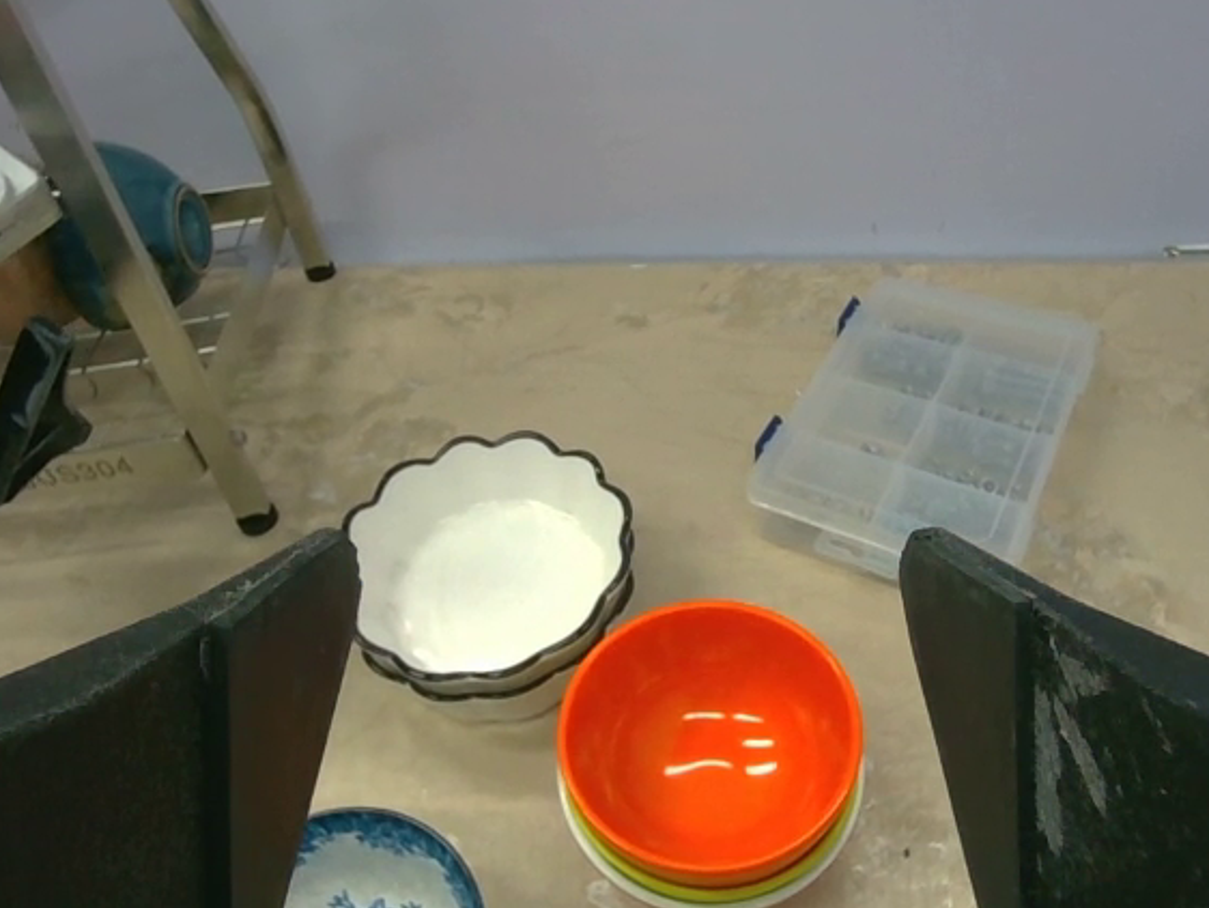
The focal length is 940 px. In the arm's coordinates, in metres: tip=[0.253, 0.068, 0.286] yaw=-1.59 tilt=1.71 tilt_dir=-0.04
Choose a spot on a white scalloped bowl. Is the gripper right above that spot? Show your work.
White scalloped bowl: pixel (491, 536)
Going straight down, the gripper lands: below the picture
Error right in the picture ≈ -0.100 m
Error up in the picture ≈ 0.224 m
Picture right, in the arm's axes = (cos(yaw), sin(yaw)) = (cos(-1.59), sin(-1.59)) = (-0.019, -1.000)
Picture up, in the arm's axes = (-sin(yaw), cos(yaw)) = (1.000, -0.019)
Move = error right * picture right + error up * picture up = -0.100 * (-0.019, -1.000) + 0.224 * (1.000, -0.019) = (0.226, 0.096) m
Goal = tip + move = (0.253, 0.068) + (0.226, 0.096) = (0.479, 0.164) m
Length of the move = sqrt(0.226^2 + 0.096^2) = 0.246 m
Lined up (within 0.02 m)? 0.246 >= 0.02, so no
